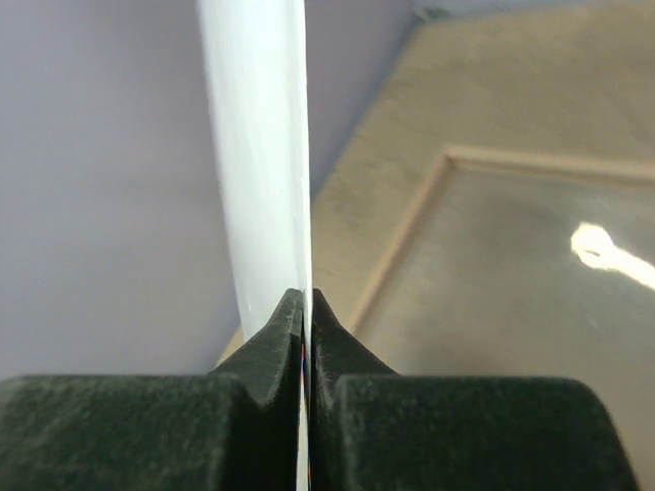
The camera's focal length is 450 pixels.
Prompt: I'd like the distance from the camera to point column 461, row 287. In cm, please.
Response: ~44.8 cm

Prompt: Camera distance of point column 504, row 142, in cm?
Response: ~49.0 cm

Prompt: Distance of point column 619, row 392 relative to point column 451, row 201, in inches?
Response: ~9.7 in

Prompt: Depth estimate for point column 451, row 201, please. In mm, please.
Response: ~502 mm

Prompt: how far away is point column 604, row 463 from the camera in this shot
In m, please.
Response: ~0.031 m

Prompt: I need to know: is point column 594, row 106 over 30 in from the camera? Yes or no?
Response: no

